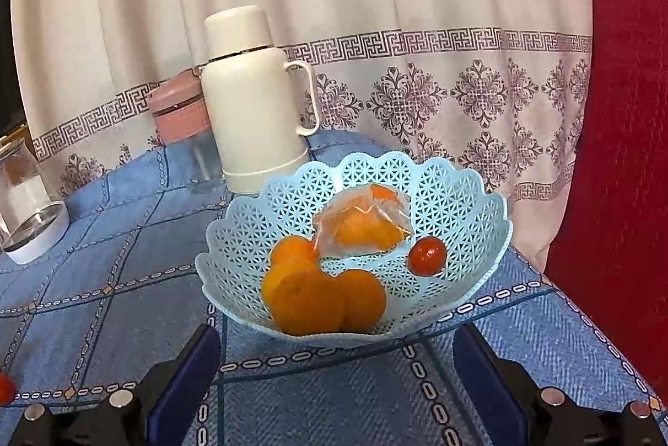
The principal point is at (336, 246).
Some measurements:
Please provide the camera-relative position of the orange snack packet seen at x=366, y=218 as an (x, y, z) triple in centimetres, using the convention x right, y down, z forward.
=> [2.3, -1.3, 23.6]
